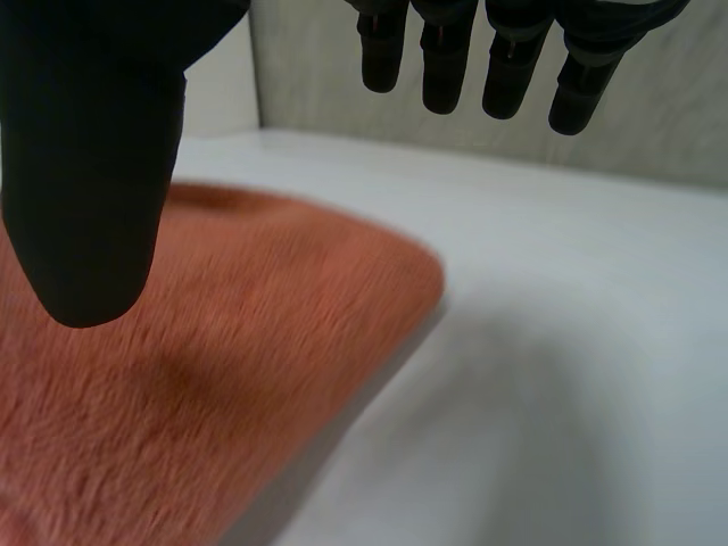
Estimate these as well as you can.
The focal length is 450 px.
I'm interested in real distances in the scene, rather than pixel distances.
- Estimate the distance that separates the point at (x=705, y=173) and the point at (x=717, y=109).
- 6.6 centimetres
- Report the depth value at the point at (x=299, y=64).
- 79.4 centimetres
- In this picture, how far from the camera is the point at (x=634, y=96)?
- 50.4 centimetres
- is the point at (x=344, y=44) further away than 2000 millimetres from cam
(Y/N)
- N
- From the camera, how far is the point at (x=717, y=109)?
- 46.4 centimetres
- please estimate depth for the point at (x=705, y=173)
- 48.7 centimetres
